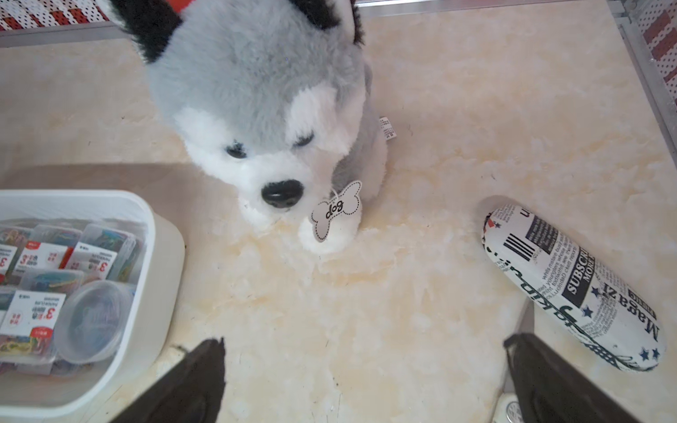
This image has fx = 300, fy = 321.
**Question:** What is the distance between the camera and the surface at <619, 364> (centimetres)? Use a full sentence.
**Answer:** From where the picture was taken, the surface at <619, 364> is about 23.0 centimetres away.

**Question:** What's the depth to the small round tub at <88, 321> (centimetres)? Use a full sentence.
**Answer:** The distance from the camera to the small round tub at <88, 321> is 30.9 centimetres.

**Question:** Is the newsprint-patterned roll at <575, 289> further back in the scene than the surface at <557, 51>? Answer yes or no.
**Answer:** no

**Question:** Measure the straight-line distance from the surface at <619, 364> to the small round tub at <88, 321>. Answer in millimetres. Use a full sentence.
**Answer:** Measured in 3D, the distance from the surface at <619, 364> to the small round tub at <88, 321> is 465 millimetres.

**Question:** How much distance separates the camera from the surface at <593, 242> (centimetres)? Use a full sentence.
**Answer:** The surface at <593, 242> lies at roughly 27.9 centimetres from the camera.

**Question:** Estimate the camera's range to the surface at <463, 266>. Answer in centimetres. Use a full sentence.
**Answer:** From where the picture was taken, the surface at <463, 266> is about 29.3 centimetres away.

